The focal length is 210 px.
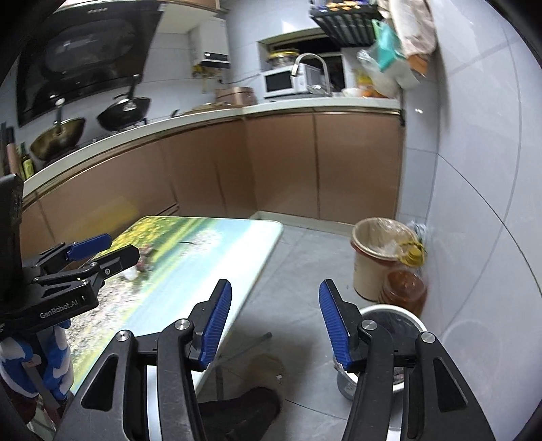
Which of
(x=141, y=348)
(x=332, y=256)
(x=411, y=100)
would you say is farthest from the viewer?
(x=332, y=256)

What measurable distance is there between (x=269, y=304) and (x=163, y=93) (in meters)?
1.567

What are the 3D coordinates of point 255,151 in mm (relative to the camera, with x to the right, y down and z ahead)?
(-125, -497, 1245)

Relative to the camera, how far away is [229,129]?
107.3 centimetres

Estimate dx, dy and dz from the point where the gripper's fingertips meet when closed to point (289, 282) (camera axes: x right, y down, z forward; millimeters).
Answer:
(67, 206, 849)

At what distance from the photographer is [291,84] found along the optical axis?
134.2 cm

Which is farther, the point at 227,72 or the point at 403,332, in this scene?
the point at 227,72

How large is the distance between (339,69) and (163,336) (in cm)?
181.7

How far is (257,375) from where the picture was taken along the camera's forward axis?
0.565m

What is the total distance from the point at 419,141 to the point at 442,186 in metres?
0.210

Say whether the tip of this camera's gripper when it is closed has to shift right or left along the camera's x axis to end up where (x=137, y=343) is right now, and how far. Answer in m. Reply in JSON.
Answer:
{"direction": "left", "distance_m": 0.058}

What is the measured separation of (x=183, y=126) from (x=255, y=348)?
0.988 meters

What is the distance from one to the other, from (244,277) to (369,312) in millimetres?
349

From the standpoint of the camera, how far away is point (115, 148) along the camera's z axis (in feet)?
1.833

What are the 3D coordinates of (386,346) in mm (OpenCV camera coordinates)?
(42, 44, 62)

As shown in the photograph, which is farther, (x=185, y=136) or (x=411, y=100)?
(x=185, y=136)

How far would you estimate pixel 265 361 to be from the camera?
2.005 feet

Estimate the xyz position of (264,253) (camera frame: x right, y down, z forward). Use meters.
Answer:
(-0.023, 0.047, 0.434)

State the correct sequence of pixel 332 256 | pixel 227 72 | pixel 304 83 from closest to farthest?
1. pixel 332 256
2. pixel 304 83
3. pixel 227 72

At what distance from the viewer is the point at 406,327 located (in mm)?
444

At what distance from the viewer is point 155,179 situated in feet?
2.485

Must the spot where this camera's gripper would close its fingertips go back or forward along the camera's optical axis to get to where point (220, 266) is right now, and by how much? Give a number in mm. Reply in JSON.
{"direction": "forward", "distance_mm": 288}

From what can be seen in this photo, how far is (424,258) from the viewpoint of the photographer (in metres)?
0.685

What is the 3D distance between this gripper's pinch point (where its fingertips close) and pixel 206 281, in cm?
29.2

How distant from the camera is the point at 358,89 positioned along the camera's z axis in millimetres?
952

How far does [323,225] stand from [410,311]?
800 millimetres

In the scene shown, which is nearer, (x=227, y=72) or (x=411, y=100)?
(x=411, y=100)
